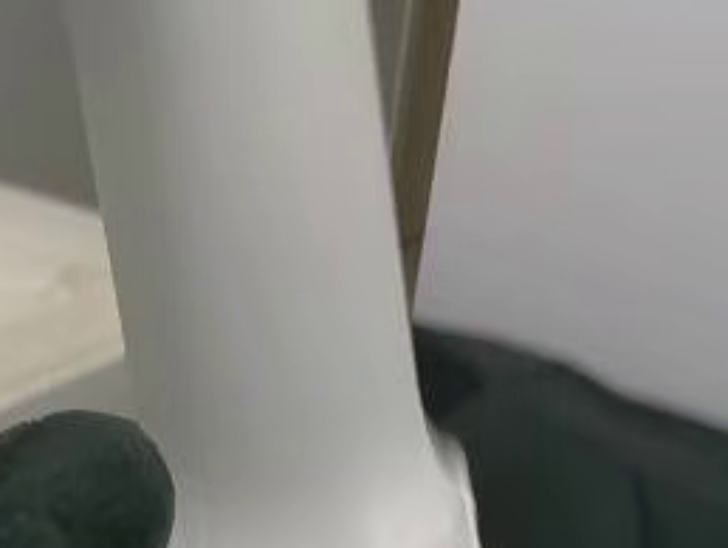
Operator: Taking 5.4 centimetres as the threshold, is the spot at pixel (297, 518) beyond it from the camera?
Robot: Yes
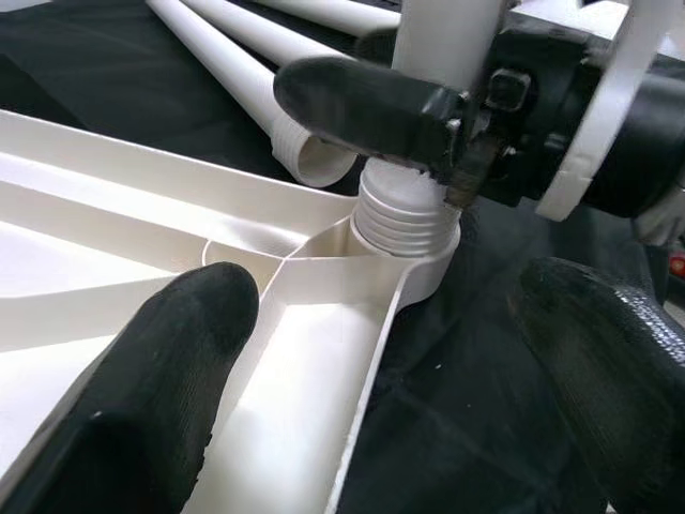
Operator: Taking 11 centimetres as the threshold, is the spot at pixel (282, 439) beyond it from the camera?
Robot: Yes
